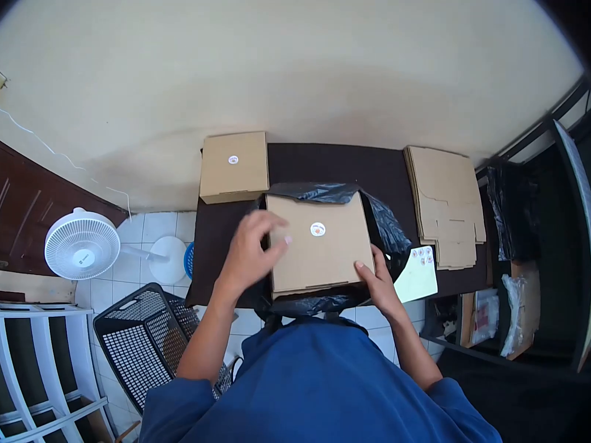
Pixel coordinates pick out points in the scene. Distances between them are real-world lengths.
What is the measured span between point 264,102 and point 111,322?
3.290ft

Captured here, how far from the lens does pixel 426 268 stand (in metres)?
0.65

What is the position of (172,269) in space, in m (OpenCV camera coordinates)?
(-0.788, 0.305, 1.291)

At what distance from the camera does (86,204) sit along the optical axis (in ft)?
3.04

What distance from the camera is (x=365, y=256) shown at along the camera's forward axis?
0.43 meters

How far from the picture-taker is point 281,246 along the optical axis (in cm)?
37.2

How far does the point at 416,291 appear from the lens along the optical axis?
0.65 meters

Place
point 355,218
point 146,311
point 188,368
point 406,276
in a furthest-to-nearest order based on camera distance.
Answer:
point 146,311 > point 406,276 > point 355,218 > point 188,368

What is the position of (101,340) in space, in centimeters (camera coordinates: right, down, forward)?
(-71.0, 43.4, 51.6)

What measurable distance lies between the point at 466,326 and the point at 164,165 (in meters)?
1.73

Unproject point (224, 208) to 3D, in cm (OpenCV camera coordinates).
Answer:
(-21.1, -4.0, 65.2)

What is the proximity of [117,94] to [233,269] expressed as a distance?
1097 millimetres

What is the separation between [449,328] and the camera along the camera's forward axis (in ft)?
3.64

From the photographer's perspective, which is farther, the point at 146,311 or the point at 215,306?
the point at 146,311

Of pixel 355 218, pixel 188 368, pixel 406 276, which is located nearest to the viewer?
pixel 188 368

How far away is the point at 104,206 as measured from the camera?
1053mm

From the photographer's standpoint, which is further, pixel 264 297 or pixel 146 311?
pixel 146 311

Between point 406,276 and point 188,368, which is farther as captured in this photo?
point 406,276

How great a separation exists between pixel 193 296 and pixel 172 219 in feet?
3.18

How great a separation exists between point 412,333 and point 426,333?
1.14 metres

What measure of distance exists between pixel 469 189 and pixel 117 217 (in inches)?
78.72

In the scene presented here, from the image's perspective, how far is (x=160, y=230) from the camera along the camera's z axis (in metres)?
1.34

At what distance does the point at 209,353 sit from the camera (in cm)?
31.2
